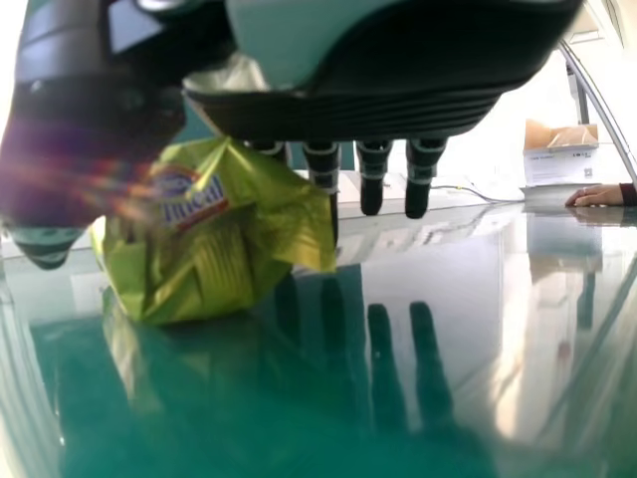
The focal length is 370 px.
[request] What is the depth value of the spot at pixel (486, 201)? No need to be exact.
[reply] The camera is separated from the spot at pixel (486, 201) by 93 centimetres.
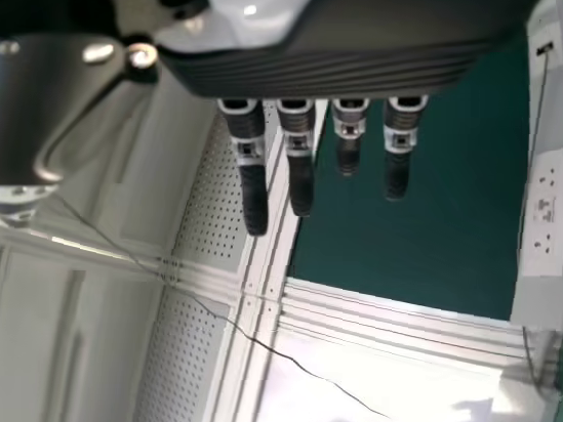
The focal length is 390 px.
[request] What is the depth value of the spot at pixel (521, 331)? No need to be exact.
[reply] The camera is separated from the spot at pixel (521, 331) by 57 centimetres.
